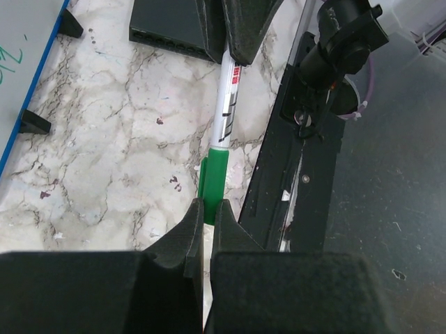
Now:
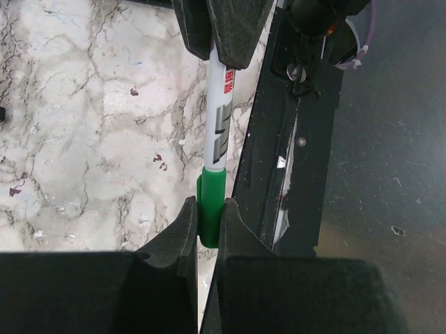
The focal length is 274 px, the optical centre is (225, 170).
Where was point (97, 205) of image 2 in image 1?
[115, 216]
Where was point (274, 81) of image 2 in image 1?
[283, 124]
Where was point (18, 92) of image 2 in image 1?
[63, 112]
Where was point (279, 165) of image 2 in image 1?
[283, 198]
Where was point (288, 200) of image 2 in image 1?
[290, 231]
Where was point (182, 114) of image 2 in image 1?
[199, 144]
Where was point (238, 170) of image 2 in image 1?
[245, 199]
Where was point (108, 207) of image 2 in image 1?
[124, 218]
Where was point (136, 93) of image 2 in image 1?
[161, 122]
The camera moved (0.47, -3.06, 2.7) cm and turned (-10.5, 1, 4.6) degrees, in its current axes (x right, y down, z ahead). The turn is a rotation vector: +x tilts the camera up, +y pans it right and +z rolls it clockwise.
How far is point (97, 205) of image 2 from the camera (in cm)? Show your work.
In image 1: (115, 216)
Lens distortion: small
Corrected for the turn = (115, 216) rotated by (10.5, -1, -4.6) degrees = (113, 174)
Parallax in y = 174 - 205 = -31 px
Pixels from centre = 174 - 170 = 4 px
Depth = (focal length · move down - pixels from centre · move ahead) / parallax = (274 · (-3.06) - 4 · 2.7) / (-31) = (-838.44 - 10.8) / (-31) = -849.24 / (-31) = 27.4 cm
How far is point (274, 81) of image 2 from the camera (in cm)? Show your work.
In image 1: (283, 124)
Lens distortion: small
Corrected for the turn = (283, 124) rotated by (10.5, -1, -4.6) degrees = (275, 66)
Parallax in y = 66 - 81 = -15 px
Pixels from centre = 66 - 170 = -104 px
Depth = (focal length · move down - pixels from centre · move ahead) / parallax = (274 · (-3.06) - (-104) · 2.7) / (-15) = (-838.44 - (-280.8)) / (-15) = -557.64 / (-15) = 37.2 cm
